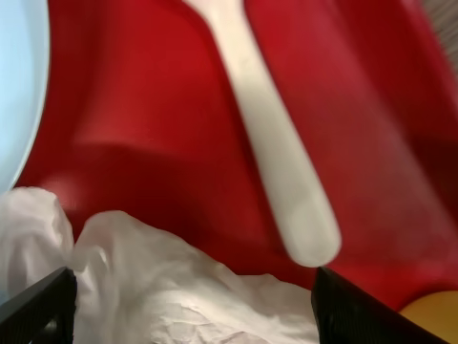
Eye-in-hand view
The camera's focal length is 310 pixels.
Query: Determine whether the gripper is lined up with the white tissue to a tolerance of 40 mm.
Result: Yes.
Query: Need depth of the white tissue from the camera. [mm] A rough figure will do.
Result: 118
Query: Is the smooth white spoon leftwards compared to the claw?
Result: No.
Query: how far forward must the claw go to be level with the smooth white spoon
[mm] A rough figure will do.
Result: 29
